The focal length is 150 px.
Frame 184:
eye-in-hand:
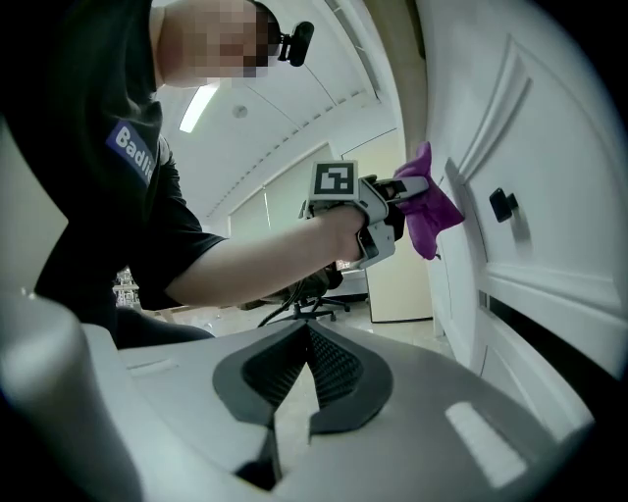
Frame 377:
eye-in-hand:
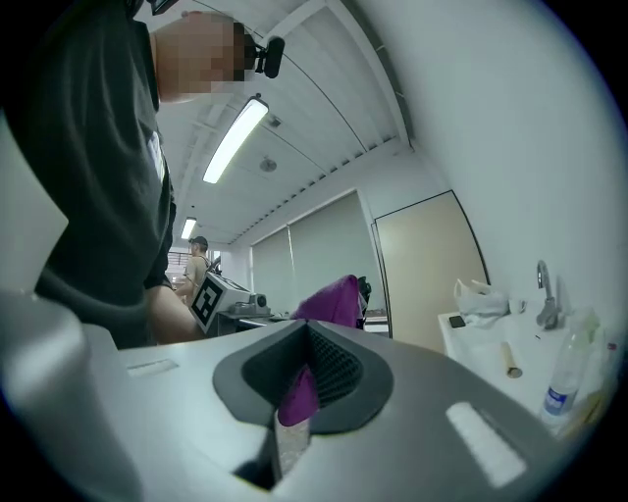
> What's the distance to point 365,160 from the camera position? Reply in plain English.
The depth is 211.6 centimetres.
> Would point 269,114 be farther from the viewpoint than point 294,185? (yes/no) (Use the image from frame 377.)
No.
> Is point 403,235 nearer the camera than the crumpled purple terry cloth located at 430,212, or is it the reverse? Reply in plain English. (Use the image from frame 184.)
The crumpled purple terry cloth located at 430,212 sits closer.
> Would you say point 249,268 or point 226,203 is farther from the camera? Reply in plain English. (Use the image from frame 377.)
Farther: point 249,268
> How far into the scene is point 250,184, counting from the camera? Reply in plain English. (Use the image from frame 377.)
237.7 centimetres.
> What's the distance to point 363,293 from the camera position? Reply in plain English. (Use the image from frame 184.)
Point 363,293 sits about 182.5 centimetres away.
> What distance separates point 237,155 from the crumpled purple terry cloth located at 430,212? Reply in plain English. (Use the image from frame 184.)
Somewhere around 338.3 centimetres.
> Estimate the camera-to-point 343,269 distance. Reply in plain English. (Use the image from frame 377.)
Estimated at 248.1 centimetres.
